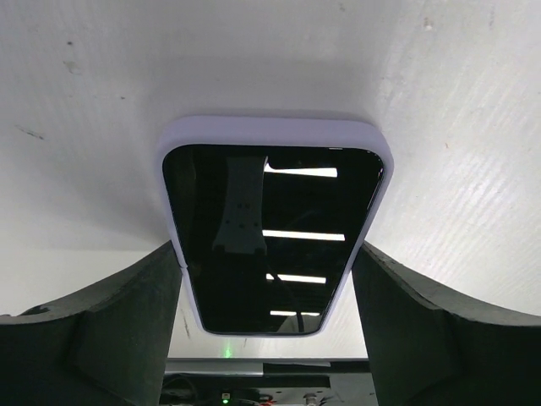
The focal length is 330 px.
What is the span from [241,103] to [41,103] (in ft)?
0.186

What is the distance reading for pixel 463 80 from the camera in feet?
0.302

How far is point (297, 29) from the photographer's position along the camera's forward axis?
8.0 centimetres

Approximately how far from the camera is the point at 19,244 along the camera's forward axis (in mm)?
144

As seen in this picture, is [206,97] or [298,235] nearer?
[206,97]

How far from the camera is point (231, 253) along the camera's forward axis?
5.23 inches

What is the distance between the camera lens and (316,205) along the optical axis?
0.372 ft

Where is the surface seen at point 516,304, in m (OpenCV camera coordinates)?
(0.157, 0.062, 0.211)

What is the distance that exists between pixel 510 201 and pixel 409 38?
3.49 inches

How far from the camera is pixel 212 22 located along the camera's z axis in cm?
7.9

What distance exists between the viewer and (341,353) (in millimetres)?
273

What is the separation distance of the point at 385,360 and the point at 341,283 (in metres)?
0.049

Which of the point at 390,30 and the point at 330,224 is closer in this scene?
the point at 390,30

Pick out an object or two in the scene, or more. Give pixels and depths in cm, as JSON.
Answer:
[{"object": "phone", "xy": [270, 228], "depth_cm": 12.2}]

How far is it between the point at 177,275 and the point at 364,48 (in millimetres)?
105

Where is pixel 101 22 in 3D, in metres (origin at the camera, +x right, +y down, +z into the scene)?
(-0.041, -0.044, 0.078)

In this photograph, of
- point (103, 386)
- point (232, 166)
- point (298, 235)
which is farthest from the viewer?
point (298, 235)

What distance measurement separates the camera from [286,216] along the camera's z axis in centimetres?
11.8
